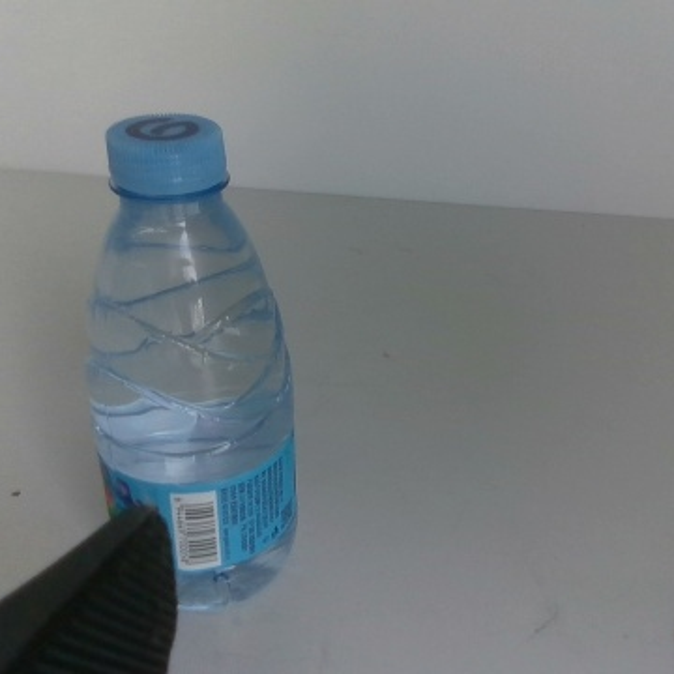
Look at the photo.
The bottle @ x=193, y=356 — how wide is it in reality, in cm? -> 6.1
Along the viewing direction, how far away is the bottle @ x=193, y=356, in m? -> 0.243
